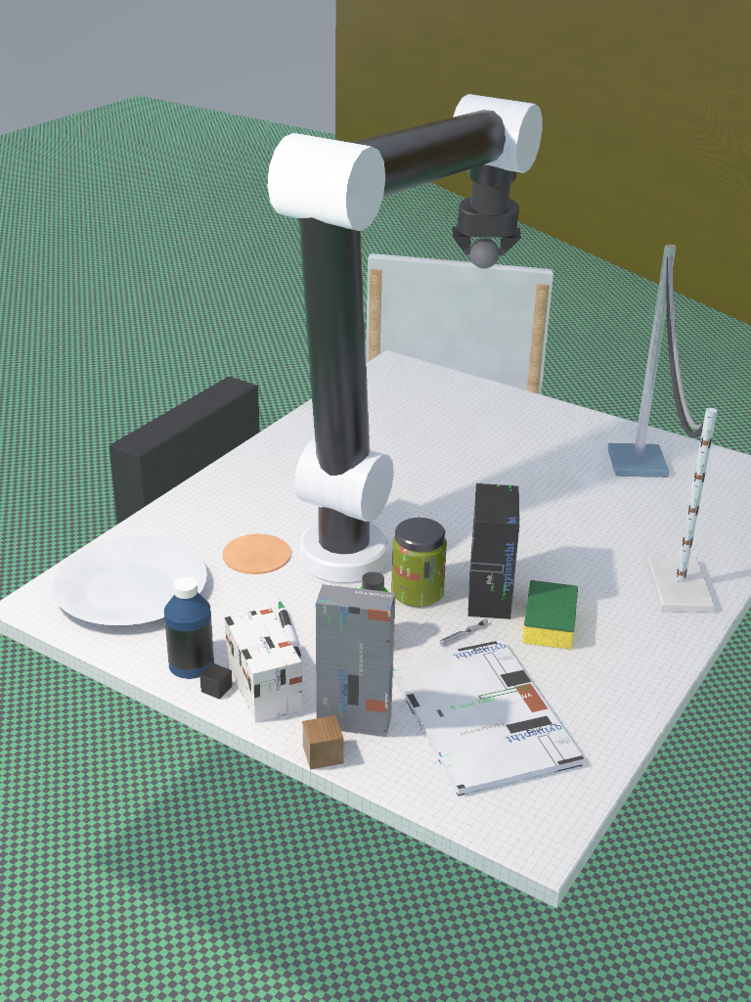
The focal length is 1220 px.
How far is the point at <338, 374> away from the box at <494, 551>? Answer in feet. Round it.
1 foot
What's the depth of the bottle at <188, 630> in this frame?
A: 24 feet B: 5 feet C: 11 feet D: 51 feet
B
Between the box at <494, 551> and the point at <149, 362>, which is further from where the shot was taken?
A: the box at <494, 551> B: the point at <149, 362>
B
Of the point at <273, 443> and the jar at <419, 562>, which sits deeper in the scene?
A: the jar at <419, 562> B: the point at <273, 443>
B
Work out how far the point at <459, 698> is from the camera's viewpoint.
A: 1 foot B: 5 feet C: 2 feet D: 3 feet
B
